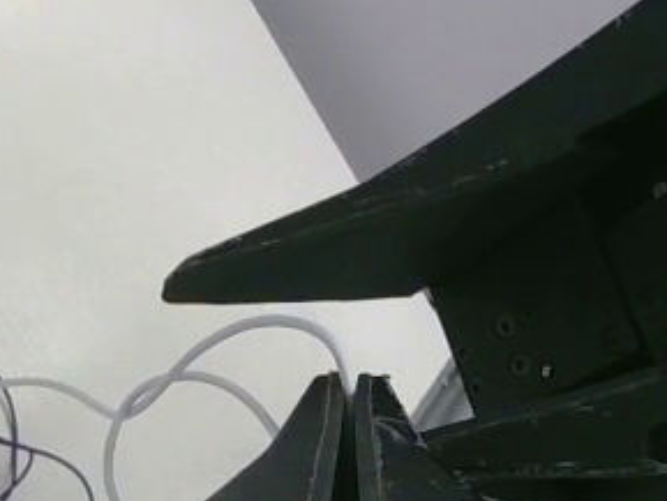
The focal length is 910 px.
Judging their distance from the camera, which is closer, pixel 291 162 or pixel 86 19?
pixel 86 19

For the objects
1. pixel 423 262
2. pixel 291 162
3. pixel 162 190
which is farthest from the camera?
pixel 291 162

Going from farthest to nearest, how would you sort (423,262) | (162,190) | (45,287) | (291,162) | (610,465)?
(291,162) → (162,190) → (45,287) → (423,262) → (610,465)

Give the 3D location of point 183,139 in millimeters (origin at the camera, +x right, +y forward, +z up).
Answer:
(-99, 606, 73)

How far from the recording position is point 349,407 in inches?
4.96

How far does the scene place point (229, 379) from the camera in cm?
55.7

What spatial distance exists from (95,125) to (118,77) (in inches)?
1.85

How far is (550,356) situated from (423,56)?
580mm

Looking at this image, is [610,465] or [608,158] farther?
[608,158]

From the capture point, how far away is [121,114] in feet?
1.875

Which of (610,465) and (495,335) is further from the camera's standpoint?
(495,335)

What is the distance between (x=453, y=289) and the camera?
21.8cm

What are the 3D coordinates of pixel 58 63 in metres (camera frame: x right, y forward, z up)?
(-0.163, 0.547, 0.111)

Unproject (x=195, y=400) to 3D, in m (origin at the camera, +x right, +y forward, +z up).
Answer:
(-0.081, 0.529, -0.088)

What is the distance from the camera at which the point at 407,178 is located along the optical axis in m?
0.180

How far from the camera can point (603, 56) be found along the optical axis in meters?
0.175

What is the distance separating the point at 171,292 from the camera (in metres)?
0.187

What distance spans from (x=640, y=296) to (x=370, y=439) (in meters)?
0.098

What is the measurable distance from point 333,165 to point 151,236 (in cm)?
22.0

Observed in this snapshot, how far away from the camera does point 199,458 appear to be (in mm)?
516

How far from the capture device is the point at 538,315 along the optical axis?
202 mm

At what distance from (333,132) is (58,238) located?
36.0 centimetres

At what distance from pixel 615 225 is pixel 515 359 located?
0.125 feet
